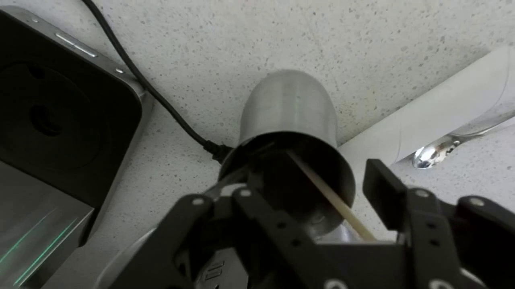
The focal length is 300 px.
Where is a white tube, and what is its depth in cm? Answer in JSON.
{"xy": [447, 104], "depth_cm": 26.5}
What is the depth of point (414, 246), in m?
0.085
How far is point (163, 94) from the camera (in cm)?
32.3
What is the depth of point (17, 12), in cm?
27.5
